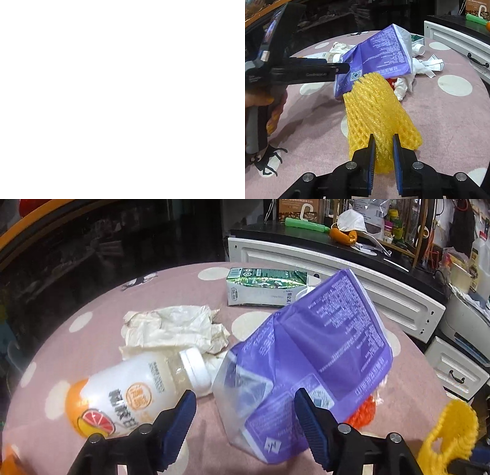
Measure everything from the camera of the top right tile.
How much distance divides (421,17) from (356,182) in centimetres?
142.4

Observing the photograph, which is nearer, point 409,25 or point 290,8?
point 290,8

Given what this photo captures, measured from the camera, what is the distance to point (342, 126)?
0.214 meters

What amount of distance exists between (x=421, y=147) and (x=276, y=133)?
10.24 inches

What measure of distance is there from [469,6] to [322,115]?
923mm

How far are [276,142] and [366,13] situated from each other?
5.836 ft

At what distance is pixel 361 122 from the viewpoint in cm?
13.0

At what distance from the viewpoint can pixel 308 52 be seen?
22.36 inches

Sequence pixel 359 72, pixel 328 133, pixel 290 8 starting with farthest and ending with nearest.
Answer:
pixel 359 72
pixel 328 133
pixel 290 8

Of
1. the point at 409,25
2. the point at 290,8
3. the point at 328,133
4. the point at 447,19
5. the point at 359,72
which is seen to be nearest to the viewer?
the point at 290,8

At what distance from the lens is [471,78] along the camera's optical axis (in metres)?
0.236

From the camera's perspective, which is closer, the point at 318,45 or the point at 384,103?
the point at 384,103

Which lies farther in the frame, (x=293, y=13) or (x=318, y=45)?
(x=318, y=45)

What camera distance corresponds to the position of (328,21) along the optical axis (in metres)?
1.393

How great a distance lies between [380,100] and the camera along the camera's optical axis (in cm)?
13.3

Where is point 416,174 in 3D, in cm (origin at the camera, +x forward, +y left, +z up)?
(6.6, -2.6, -4.1)

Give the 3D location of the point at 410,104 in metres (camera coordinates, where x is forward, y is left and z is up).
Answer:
(0.221, -0.069, -0.007)

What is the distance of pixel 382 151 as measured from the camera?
113mm

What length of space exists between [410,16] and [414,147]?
150.1 cm

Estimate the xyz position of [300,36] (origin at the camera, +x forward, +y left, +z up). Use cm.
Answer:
(135.8, 77.7, 71.1)

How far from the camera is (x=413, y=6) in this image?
112.8 centimetres

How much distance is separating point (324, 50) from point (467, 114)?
0.516 m

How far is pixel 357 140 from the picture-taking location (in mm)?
124
